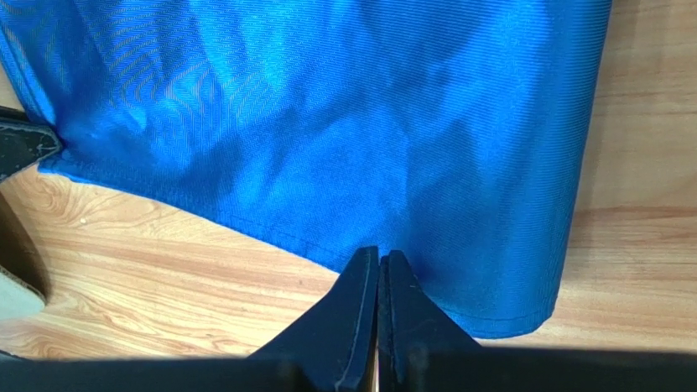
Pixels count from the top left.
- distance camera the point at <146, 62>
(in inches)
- about 7.9 in
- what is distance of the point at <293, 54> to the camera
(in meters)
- about 0.166 m
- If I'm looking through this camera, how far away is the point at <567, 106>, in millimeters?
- about 125 mm
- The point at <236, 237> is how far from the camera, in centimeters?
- about 23.2 cm
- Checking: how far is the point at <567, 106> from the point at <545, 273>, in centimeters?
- about 4.5 cm
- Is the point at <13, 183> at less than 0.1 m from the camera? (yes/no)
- no
